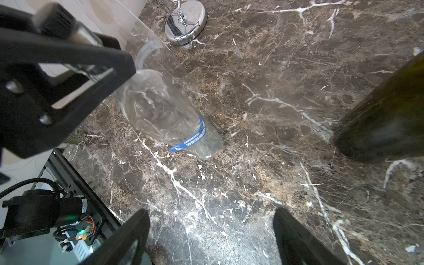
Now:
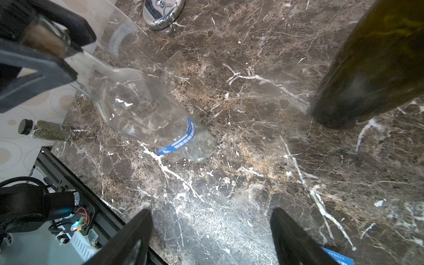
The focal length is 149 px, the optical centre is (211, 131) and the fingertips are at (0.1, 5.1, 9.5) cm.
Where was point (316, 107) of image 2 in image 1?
[341, 137]
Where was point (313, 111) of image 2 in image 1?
[336, 141]
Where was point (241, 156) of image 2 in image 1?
[258, 180]
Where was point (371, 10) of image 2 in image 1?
[419, 59]
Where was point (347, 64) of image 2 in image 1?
[387, 104]
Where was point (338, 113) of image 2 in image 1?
[366, 148]
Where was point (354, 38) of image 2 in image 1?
[397, 81]
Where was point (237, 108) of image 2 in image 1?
[255, 129]
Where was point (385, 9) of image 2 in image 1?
out of view
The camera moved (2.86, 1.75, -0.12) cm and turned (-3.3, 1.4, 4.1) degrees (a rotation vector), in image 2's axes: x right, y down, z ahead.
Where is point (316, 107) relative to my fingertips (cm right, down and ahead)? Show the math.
Same point in image 1: (341, 137)
Lens distortion: small
With the camera's turn undone = (341, 137) rotated by (3.3, -1.4, -4.1) degrees = (335, 119)
Shift in x = 335 − 316 = 19 px
Pixels from centre = 335 − 211 = 124 px
Depth = (focal length × move right − pixels from centre × move ahead) / shift = (149 × 2.86 − 124 × (-0.12)) / 19 = (426.14 − (-14.88)) / 19 = 441.02 / 19 = 23.2 cm
Right of the camera ≈ 16.5 cm
Down from the camera ≈ -3.6 cm
From the fingertips = (right, down, depth) − fingertips = (16.5, -3.6, 23.2) − (0.1, 5.1, 9.5) = (16.4, -8.7, 13.7) cm
Between the fingers? no
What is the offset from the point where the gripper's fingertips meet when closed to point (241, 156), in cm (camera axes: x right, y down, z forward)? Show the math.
Same point in image 1: (258, 180)
Lens distortion: small, but non-square pixels can throw off triangulation
Estimated depth ≈ 28.3 cm
Right of the camera ≈ 5.7 cm
Down from the camera ≈ 4.5 cm
From the fingertips = (right, down, depth) − fingertips = (5.7, 4.5, 28.3) − (0.1, 5.1, 9.5) = (5.6, -0.6, 18.8) cm
Between the fingers? no
